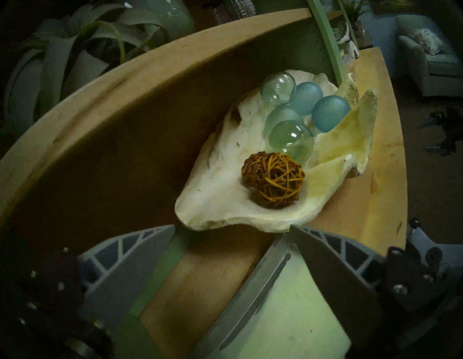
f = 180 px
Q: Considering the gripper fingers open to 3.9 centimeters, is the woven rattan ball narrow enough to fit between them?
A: no
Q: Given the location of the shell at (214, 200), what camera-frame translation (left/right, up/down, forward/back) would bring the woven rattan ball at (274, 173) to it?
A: left by 9.0 centimeters; down by 4.5 centimeters; forward by 6.3 centimeters
